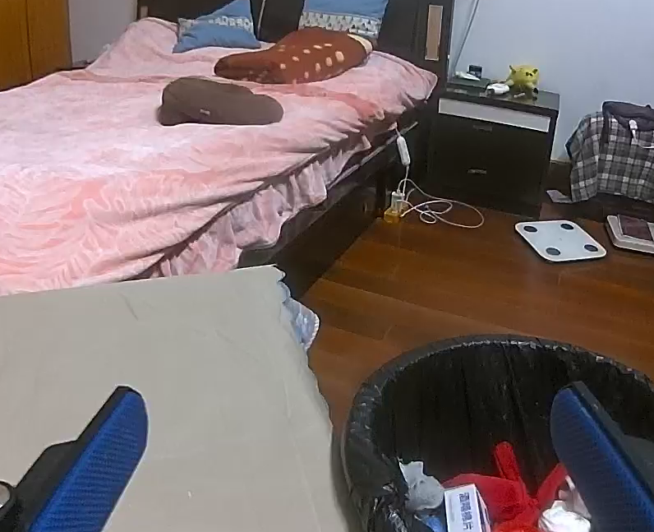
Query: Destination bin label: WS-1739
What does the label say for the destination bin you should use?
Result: The destination bin label is WS-1739.
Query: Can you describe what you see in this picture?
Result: I see a bedroom with a bed, a bedside cabinet, a pale covered surface and a trash bin between my blue-padded gripper fingers and the rest of the room.
Query: Is the dark nightstand seen at (493, 145) farther from the camera than the cloth-covered table seen at (62, 383)? Yes or no?
Result: yes
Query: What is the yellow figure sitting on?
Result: The yellow figure is on top of the dark bedside cabinet.
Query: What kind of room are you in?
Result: A bedroom
